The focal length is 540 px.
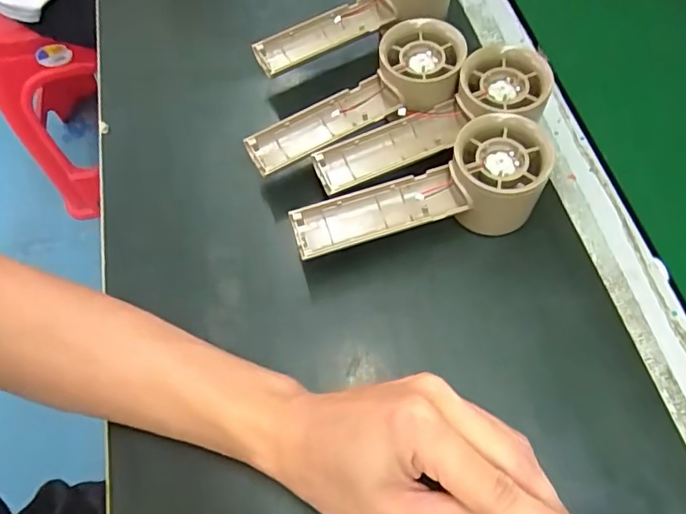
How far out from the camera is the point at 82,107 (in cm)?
135.0

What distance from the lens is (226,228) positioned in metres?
0.359

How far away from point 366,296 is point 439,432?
0.445 ft

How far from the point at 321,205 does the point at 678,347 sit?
22.3 cm

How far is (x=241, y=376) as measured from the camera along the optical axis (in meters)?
0.285

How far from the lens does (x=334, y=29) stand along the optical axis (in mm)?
408

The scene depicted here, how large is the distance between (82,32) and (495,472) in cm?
85.6

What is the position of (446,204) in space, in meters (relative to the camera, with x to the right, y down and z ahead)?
(0.063, -0.032, 0.329)

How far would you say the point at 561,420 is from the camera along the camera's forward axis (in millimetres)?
297

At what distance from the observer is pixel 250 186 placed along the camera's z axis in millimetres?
375

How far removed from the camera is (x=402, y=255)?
0.351 m

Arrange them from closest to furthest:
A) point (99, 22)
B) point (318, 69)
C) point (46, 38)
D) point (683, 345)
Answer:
point (683, 345) → point (318, 69) → point (99, 22) → point (46, 38)

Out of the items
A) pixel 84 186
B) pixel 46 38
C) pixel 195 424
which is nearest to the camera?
pixel 195 424

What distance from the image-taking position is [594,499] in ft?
0.916

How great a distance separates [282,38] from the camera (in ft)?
1.314

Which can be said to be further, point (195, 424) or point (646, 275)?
point (646, 275)

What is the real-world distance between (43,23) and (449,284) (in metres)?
0.793

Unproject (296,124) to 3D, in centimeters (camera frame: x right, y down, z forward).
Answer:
(-3.2, -9.0, 36.6)

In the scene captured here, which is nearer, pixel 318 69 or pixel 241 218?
pixel 241 218

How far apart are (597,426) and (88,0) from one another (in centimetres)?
81.8

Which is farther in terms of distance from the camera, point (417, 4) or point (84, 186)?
point (84, 186)

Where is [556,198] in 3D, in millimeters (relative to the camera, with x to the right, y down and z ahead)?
(143, -39, 361)

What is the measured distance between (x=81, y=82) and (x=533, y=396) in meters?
1.317
